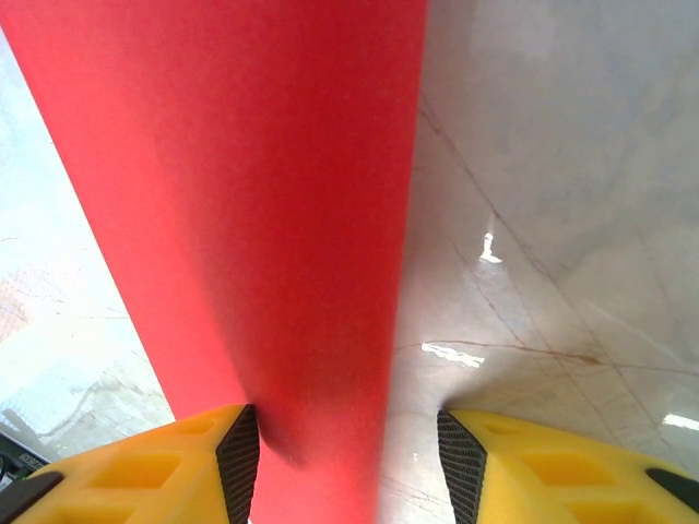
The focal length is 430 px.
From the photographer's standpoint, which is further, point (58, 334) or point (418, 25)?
point (58, 334)

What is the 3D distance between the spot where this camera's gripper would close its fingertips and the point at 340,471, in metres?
0.023

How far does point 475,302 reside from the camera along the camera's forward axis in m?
0.070

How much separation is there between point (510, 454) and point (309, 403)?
43 millimetres

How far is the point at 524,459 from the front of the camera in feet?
0.222

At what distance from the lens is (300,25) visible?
51mm

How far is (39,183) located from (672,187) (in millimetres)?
134

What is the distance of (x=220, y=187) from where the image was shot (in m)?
0.069

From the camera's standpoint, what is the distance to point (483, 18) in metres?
0.048

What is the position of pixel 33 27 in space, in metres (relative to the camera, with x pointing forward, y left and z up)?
(0.075, 0.055, 0.042)

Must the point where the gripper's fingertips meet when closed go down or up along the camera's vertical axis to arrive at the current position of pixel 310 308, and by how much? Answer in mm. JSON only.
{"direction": "up", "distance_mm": 27}

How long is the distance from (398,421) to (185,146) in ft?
0.243

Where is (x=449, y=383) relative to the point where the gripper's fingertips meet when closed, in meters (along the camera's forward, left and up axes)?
(-0.008, -0.019, 0.011)

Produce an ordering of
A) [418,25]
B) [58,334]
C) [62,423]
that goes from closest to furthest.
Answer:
[418,25] → [58,334] → [62,423]

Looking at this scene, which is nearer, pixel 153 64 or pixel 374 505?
pixel 153 64

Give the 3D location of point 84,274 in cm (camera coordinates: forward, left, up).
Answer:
(13.0, 7.9, -0.3)

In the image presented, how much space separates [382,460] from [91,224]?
96 millimetres

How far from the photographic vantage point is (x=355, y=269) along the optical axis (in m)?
0.069

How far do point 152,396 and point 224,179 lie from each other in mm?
129

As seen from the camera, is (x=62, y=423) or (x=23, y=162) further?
(x=62, y=423)

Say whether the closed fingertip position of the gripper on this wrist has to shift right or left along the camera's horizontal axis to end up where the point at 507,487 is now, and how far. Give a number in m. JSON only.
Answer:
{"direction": "right", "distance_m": 0.021}

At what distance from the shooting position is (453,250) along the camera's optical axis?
0.067 metres

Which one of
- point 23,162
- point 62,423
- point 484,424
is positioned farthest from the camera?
point 62,423

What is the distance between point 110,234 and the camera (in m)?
0.102

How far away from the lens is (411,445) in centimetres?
10.3

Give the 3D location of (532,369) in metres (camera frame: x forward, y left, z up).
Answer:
(0.073, -0.032, -0.018)
